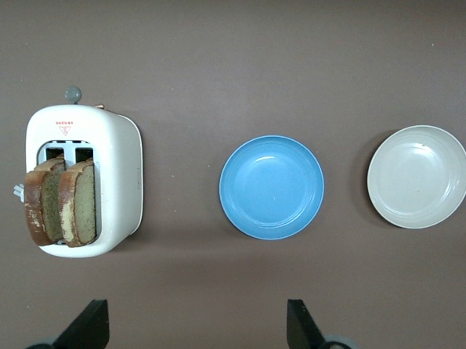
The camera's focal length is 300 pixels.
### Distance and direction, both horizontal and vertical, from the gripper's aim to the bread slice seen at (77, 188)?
Aiming the tool tip at the bread slice seen at (77, 188) without moving forward requires 0.165 m left and 0.047 m up.

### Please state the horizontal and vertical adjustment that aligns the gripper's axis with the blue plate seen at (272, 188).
In the wrist camera view, aligning the jaws with the blue plate seen at (272, 188) takes a move of 0.115 m right and 0.030 m up.

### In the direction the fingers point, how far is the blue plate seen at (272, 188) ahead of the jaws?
The blue plate seen at (272, 188) lies ahead of the gripper tips, along the gripper axis, by 0.433 m.

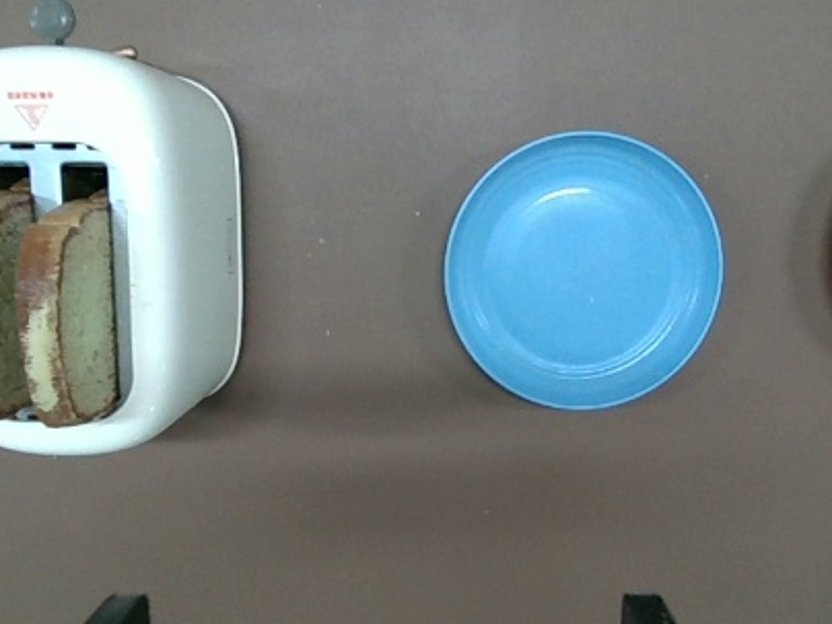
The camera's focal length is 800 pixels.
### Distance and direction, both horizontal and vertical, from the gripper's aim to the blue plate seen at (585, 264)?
Aiming the tool tip at the blue plate seen at (585, 264) without moving forward requires 0.117 m right and 0.058 m up.

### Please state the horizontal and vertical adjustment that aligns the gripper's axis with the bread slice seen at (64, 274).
In the wrist camera view, aligning the jaws with the bread slice seen at (64, 274) takes a move of 0.162 m left and 0.060 m up.

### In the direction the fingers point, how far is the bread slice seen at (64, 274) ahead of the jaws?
The bread slice seen at (64, 274) lies ahead of the gripper tips, along the gripper axis, by 0.206 m.

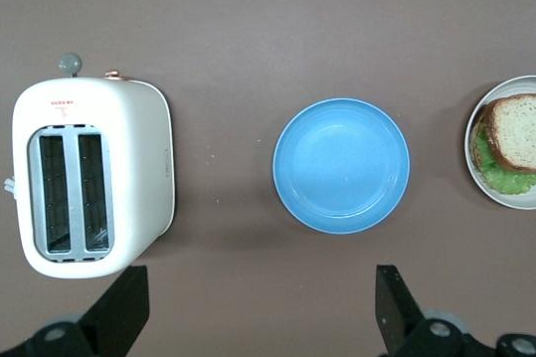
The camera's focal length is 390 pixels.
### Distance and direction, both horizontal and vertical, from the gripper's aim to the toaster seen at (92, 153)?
Aiming the tool tip at the toaster seen at (92, 153) without moving forward requires 0.214 m left and 0.008 m up.

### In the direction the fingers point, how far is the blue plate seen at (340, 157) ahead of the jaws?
The blue plate seen at (340, 157) lies ahead of the gripper tips, along the gripper axis, by 0.413 m.

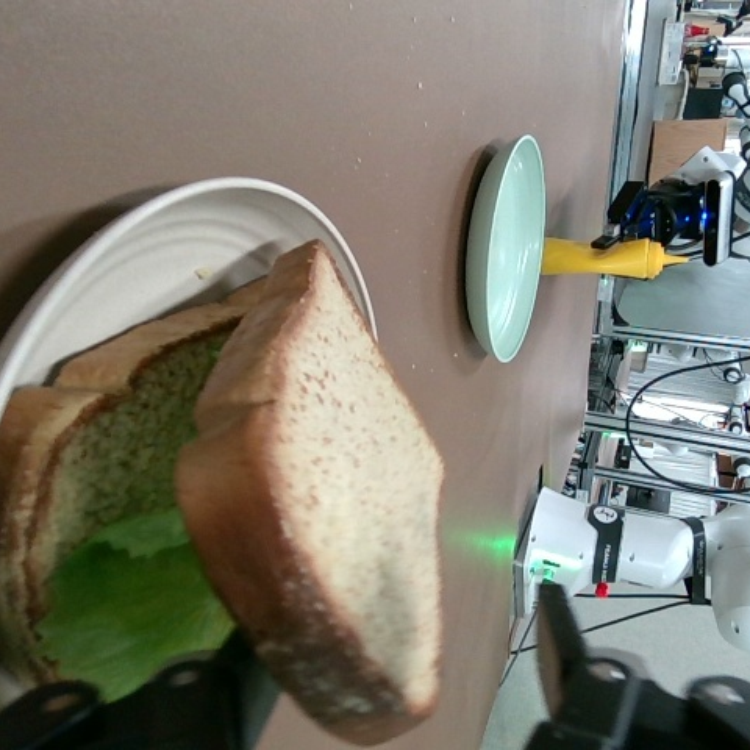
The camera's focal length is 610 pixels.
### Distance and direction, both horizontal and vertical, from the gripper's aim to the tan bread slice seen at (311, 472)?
Aiming the tool tip at the tan bread slice seen at (311, 472) without moving forward requires 0.022 m left and 0.044 m up.

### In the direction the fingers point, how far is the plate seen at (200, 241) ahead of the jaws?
The plate seen at (200, 241) lies ahead of the gripper tips, along the gripper axis, by 0.049 m.

